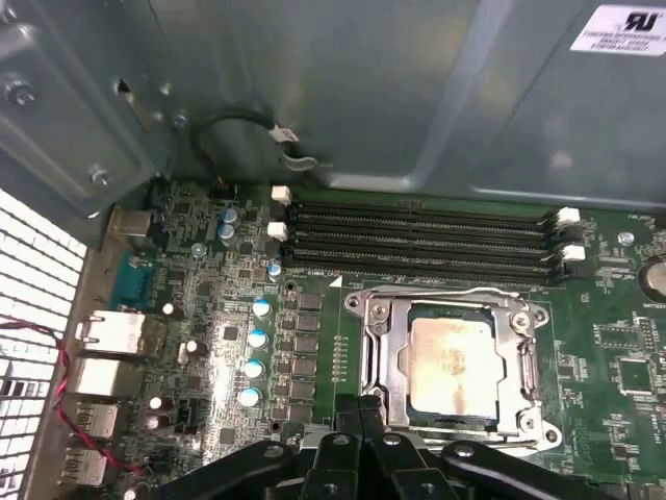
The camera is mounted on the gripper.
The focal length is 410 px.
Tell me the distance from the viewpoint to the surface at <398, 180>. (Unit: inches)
Close to 8.8 inches.

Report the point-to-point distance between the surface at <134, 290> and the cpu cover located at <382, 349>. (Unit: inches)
~4.8 inches

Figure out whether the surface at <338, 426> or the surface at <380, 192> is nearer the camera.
The surface at <338, 426>, by the look of it.

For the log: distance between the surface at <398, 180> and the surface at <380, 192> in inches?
It's about 0.5 inches.

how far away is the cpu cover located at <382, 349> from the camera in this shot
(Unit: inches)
7.7 inches.

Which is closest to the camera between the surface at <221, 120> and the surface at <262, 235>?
The surface at <221, 120> is nearer.

